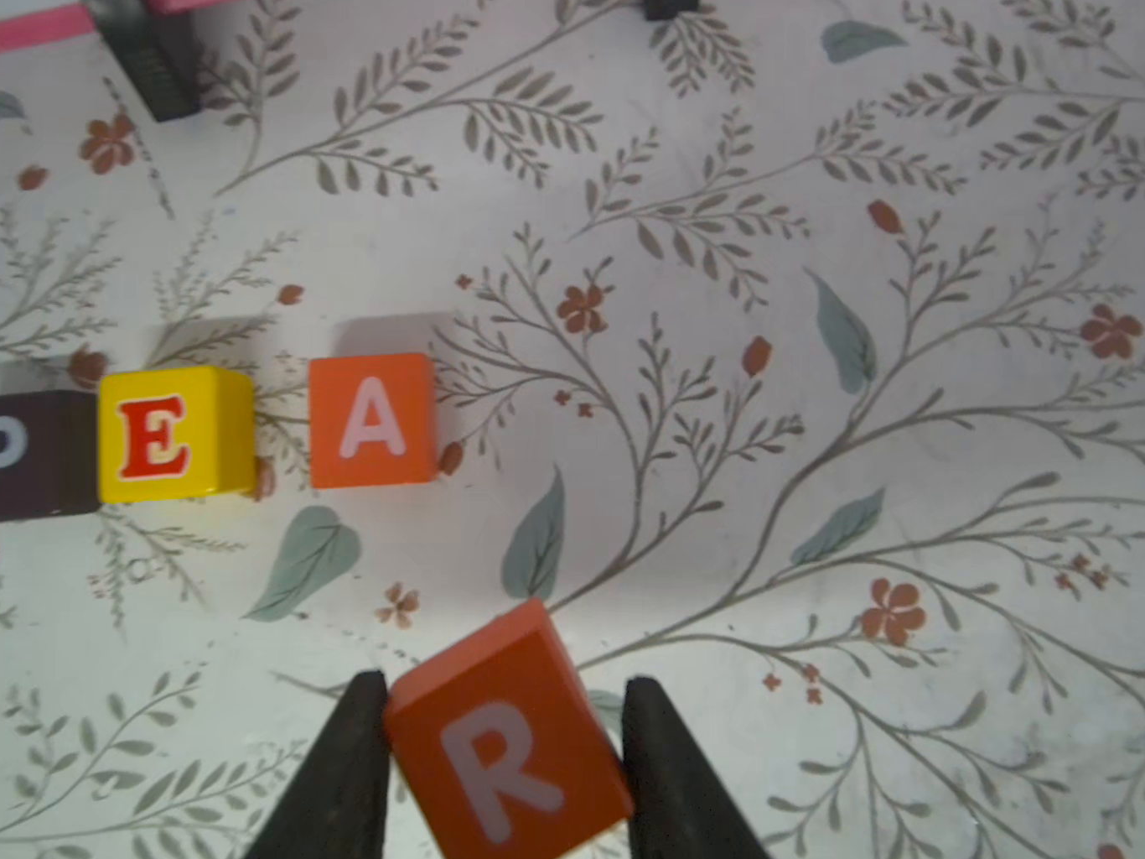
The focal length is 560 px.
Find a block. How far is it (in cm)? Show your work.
Pixel: (500, 746)
Edge pixels: (416, 796), (591, 708)
Size in pixels = sqrt((591 - 416)^2 + (796 - 708)^2) = 196 px
Real size ≈ 3.1 cm
Depth = focal length * real size / size in pixels = 560 * 3.1 / 196 = 8.9 cm
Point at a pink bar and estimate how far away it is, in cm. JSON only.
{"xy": [48, 26], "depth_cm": 14.1}
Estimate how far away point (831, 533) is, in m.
0.145
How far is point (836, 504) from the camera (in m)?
0.146
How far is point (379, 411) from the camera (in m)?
0.137
